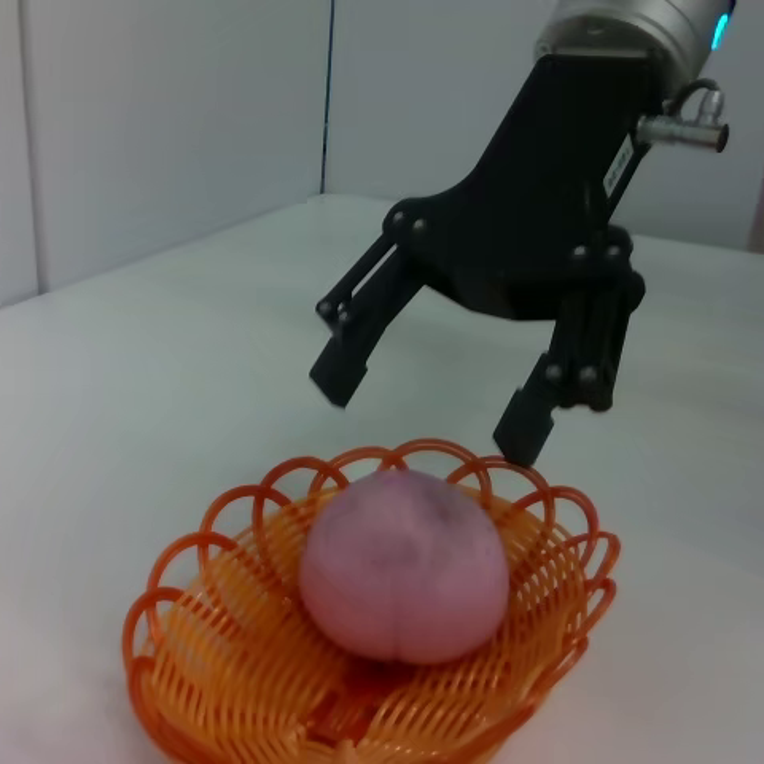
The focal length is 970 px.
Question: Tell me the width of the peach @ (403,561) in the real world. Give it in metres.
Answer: 0.060 metres

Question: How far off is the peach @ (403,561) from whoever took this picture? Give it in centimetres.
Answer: 26.9 centimetres

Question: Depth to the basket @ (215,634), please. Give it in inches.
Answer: 11.0 inches

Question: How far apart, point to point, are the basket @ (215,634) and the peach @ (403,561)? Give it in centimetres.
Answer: 5.9 centimetres

